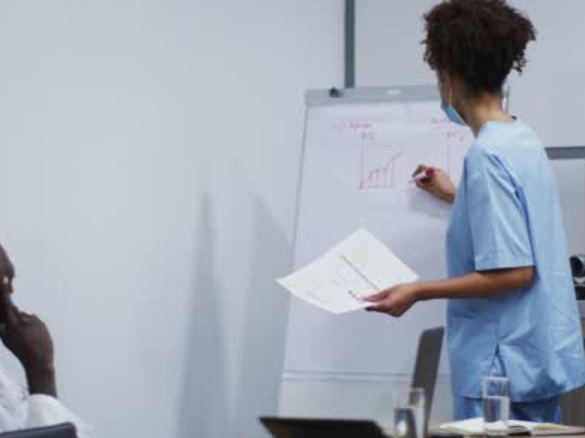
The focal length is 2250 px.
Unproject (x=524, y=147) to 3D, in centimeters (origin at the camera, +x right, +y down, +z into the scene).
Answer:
(51, -16, 490)

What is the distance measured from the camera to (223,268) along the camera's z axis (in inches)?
272

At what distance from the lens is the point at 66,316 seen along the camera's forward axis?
231 inches

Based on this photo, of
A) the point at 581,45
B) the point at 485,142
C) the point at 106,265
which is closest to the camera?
the point at 485,142

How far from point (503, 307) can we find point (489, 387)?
118 centimetres

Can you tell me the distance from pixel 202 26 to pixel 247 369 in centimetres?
110

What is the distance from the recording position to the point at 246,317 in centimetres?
707

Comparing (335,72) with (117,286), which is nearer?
(117,286)

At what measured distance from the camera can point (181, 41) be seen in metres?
6.67

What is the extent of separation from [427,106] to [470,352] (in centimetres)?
152

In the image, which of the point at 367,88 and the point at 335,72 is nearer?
the point at 367,88

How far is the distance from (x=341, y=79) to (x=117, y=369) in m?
2.03

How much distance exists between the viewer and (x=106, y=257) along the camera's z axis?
20.1 ft

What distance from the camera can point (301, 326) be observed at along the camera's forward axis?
20.6 ft

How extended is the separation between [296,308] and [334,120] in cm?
58

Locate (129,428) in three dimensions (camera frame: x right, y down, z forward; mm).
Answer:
(-453, 582, 6251)

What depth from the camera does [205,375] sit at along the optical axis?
22.2 feet

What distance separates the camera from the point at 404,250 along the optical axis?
612 centimetres

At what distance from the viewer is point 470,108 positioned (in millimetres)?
5006

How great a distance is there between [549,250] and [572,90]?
2.35 metres

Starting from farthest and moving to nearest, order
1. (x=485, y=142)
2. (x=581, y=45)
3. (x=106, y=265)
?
1. (x=581, y=45)
2. (x=106, y=265)
3. (x=485, y=142)

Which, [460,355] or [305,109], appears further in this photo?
[305,109]

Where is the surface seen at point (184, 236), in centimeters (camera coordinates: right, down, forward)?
(-32, 5, 661)
